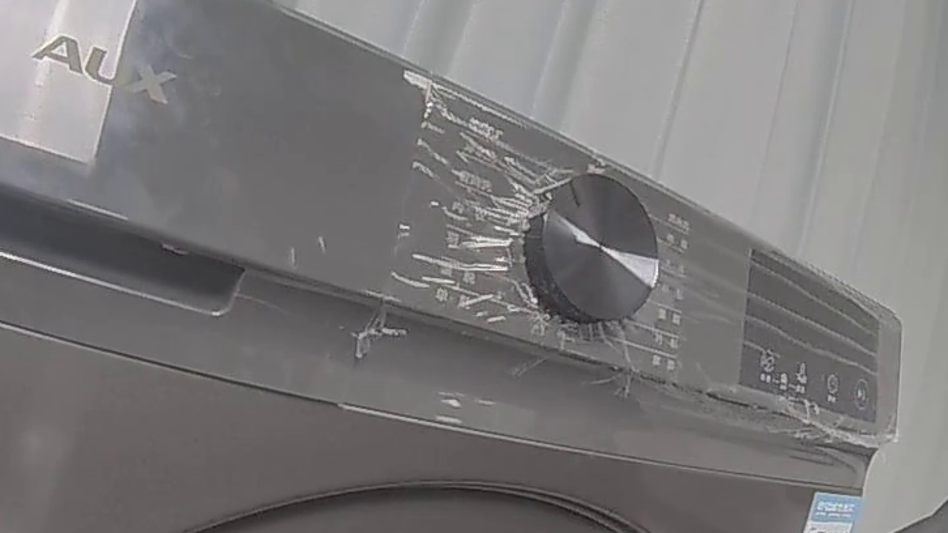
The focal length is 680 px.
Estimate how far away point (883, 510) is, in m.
1.553
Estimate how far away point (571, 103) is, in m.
0.926
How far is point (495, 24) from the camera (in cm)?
85.0
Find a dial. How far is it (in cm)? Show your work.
Position in the image: (592, 239)
Edge pixels: (592, 173), (592, 324)
Span in pixels = 324 - 173 = 151 px
Actual span: about 6.1 cm
Depth = focal length * actual span / span in pixels = 680 * 6.1 / 151 = 27.5 cm
